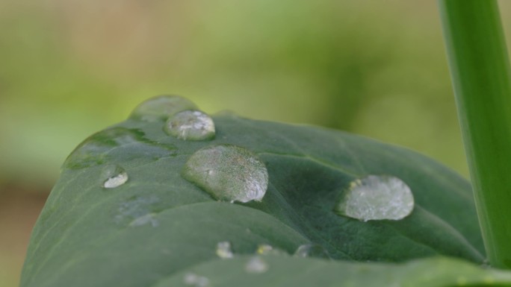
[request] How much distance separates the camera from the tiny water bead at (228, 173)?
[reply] Approx. 0.071m.
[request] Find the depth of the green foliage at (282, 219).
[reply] Approx. 0.071m.
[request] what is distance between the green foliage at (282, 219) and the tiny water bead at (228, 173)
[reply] Approx. 0.005m.
